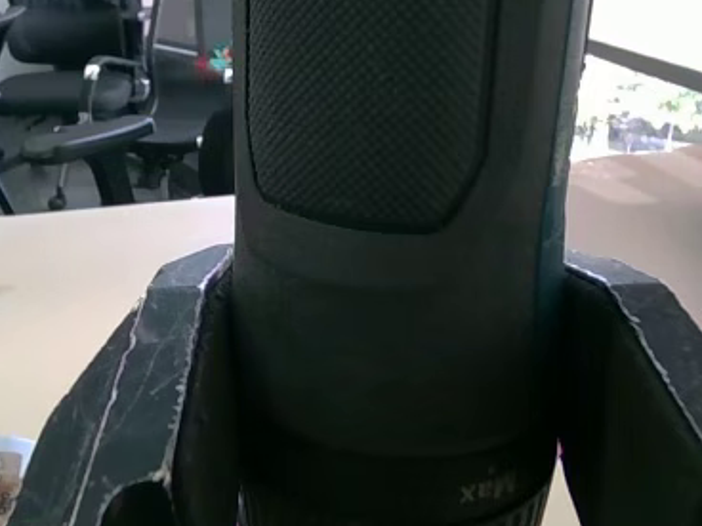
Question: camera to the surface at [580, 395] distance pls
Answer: About 3.2 inches.

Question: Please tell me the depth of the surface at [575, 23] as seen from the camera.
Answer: About 2.5 inches.

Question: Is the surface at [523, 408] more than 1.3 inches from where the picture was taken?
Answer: Yes.

